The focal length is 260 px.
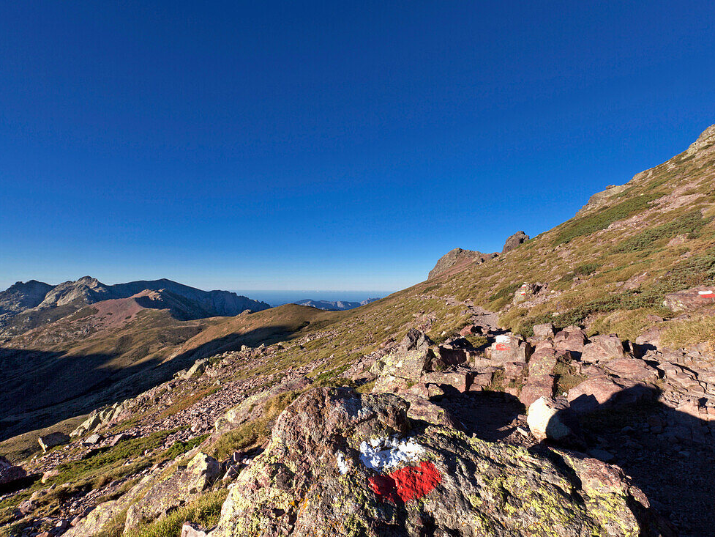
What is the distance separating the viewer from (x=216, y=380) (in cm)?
5215

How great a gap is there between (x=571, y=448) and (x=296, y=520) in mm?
9932

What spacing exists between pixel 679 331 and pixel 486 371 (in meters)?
9.34

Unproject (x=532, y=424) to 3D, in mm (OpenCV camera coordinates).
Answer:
(6925, 6138, 9873)

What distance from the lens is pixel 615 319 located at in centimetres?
1686

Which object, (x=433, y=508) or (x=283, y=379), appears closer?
(x=433, y=508)

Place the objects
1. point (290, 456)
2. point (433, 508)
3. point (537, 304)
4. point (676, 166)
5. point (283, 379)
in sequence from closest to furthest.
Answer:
point (433, 508), point (290, 456), point (537, 304), point (283, 379), point (676, 166)

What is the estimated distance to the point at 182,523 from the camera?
22.6ft

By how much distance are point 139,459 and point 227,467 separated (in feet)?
49.3

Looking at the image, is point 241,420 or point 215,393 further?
point 215,393

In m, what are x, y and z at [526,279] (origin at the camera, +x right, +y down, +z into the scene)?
(29.53, 2.01, 43.67)

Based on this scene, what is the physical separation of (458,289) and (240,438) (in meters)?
63.2

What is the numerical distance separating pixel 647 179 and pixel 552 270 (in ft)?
217

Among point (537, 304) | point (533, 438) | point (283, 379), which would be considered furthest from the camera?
point (283, 379)

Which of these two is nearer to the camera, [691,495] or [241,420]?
[691,495]

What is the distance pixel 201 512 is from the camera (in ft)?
22.6

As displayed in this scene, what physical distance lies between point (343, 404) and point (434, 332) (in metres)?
28.7

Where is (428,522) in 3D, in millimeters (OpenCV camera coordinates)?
(1273, 4450, 4503)

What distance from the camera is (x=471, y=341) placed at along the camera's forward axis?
70.0 feet

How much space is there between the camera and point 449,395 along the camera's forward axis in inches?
576

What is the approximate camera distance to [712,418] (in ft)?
26.0

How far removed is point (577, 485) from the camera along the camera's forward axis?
5.23 metres

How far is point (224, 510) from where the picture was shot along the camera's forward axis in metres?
5.10
